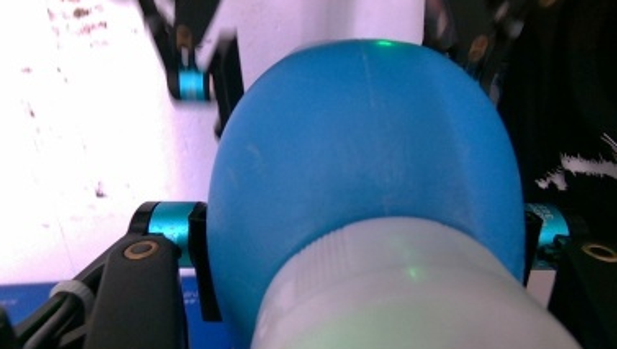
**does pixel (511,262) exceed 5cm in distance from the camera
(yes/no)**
yes

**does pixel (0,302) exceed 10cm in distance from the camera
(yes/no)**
yes

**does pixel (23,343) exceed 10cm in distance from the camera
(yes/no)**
no

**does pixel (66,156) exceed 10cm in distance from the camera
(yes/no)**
yes

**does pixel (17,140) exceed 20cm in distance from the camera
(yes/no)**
yes

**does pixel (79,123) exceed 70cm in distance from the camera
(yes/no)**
no

